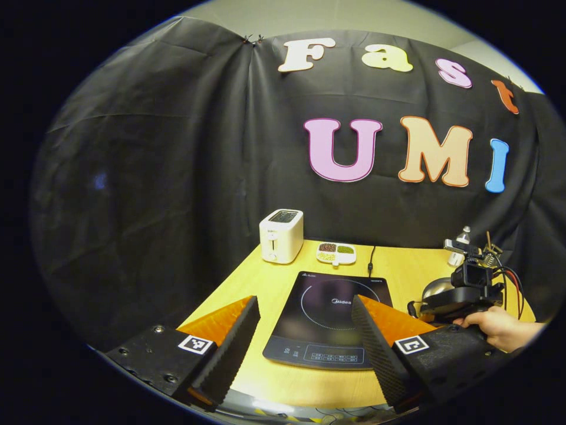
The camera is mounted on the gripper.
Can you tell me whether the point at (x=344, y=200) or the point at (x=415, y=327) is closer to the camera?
The point at (x=415, y=327)
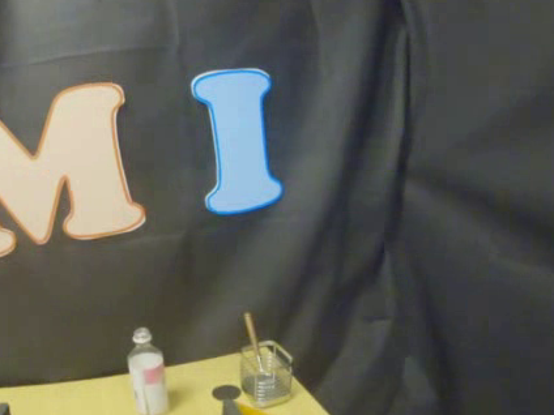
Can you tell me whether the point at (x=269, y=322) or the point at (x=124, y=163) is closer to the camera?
The point at (x=124, y=163)
